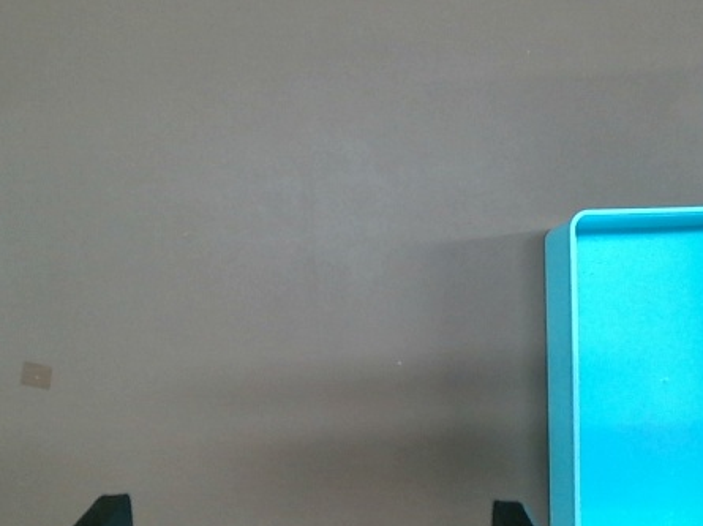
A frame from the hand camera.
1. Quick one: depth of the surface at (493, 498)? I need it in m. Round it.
Around 0.57 metres.
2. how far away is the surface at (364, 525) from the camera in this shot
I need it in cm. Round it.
It's 58 centimetres away.
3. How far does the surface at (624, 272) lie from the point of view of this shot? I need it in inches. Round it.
Maybe 22 inches.
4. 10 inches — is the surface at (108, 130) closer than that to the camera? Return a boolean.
False
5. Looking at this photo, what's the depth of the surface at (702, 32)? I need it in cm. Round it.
Roughly 57 centimetres.
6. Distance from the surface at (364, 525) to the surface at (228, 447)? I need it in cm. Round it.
Around 15 centimetres.
